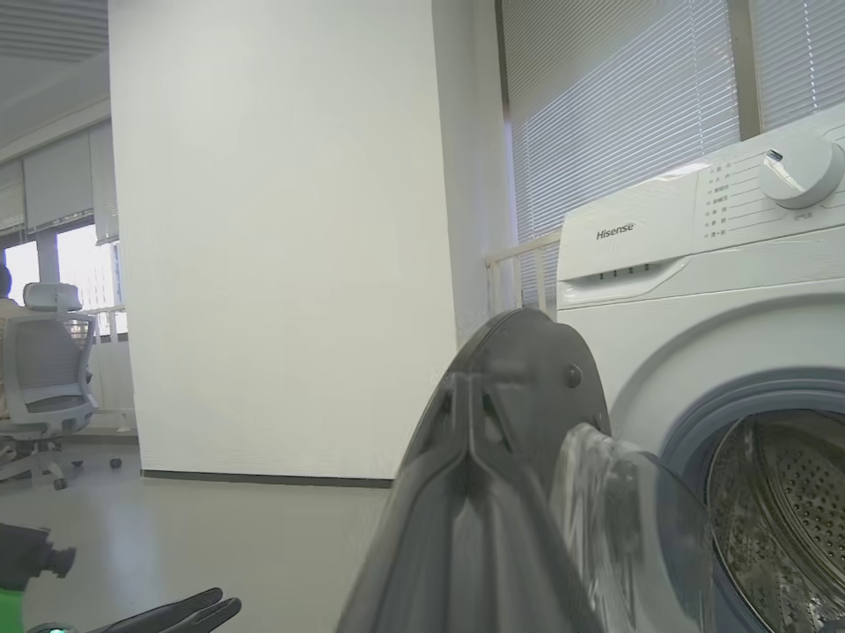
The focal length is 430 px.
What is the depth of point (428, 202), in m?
1.559
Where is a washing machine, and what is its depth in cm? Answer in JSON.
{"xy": [789, 282], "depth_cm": 31.9}
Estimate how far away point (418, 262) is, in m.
1.589
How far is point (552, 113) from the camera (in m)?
1.584
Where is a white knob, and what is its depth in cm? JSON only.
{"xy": [804, 161], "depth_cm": 30.0}
